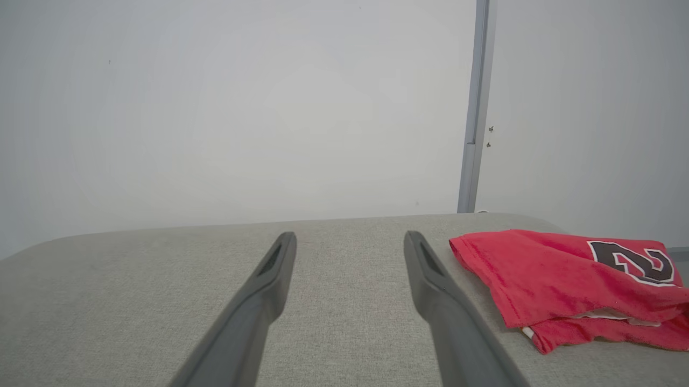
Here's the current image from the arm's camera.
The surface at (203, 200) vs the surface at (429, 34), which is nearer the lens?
the surface at (429, 34)
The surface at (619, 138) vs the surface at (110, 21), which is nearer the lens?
the surface at (110, 21)
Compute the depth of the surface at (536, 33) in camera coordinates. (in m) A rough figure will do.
0.57 m
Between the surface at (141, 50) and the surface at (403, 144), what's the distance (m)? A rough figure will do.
0.61 m
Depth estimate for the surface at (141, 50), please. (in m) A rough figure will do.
0.55 m
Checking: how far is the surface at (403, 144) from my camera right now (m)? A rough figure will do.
0.63 m
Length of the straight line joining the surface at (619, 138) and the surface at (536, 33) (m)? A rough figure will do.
0.37 m
